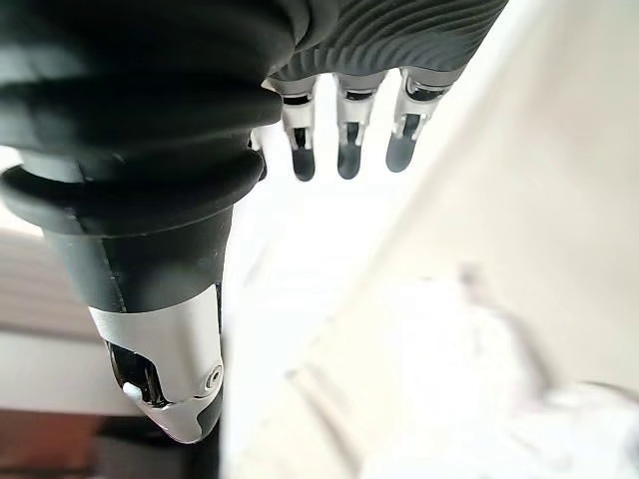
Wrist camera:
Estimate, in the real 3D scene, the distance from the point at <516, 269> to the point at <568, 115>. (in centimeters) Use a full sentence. The Euclidean distance from the point at <516, 269> to the point at <568, 115> measures 15.9 cm.
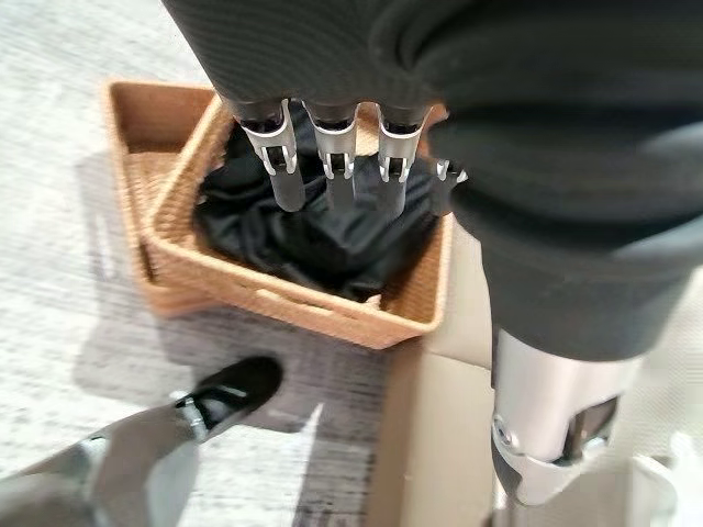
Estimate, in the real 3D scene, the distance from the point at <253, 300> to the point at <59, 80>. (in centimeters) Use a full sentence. The Euclidean distance from the point at <253, 300> to the point at <59, 80> measures 50.0 cm.
